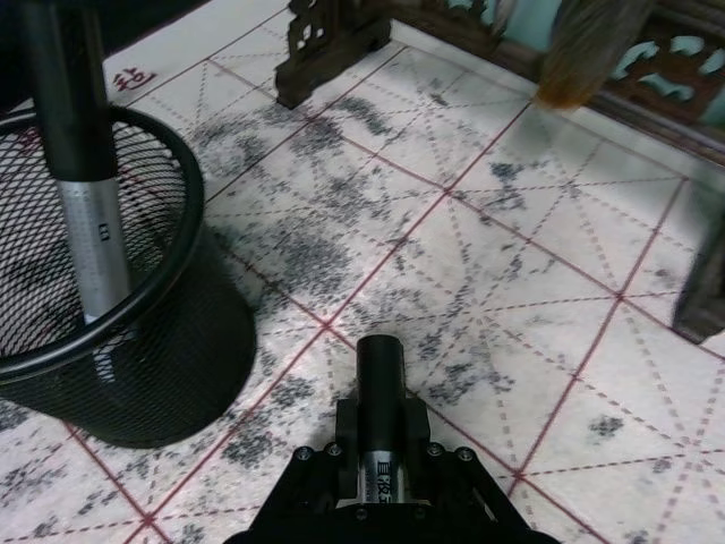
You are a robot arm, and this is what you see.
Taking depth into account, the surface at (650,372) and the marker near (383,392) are 5 in apart.
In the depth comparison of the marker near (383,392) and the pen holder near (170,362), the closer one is the pen holder.
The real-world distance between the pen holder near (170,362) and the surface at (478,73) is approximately 10 in.
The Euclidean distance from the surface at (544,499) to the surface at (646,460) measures 2 in.
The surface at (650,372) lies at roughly 8 in from the camera.
